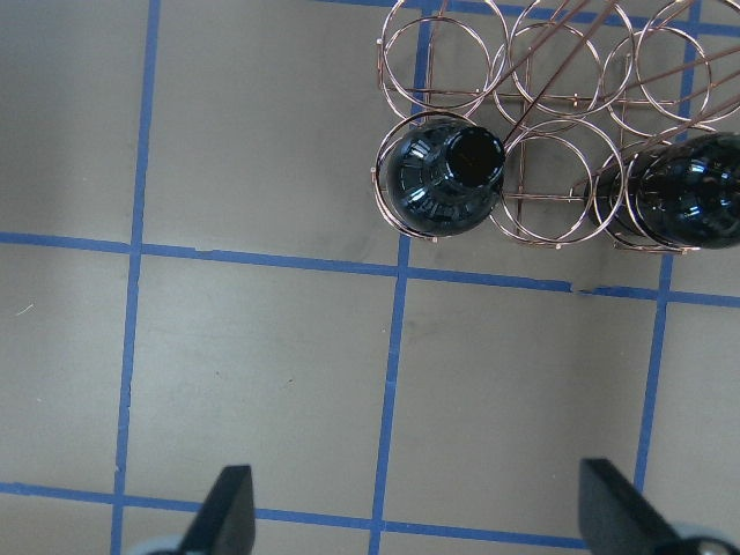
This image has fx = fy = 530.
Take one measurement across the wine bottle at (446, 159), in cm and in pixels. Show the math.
True size ≈ 7.0 cm
Opposite edges: (446, 118), (446, 235)
Size in pixels = 235 - 118 = 117 px
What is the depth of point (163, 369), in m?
0.497
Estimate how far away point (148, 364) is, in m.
0.497
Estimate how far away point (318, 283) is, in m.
0.489
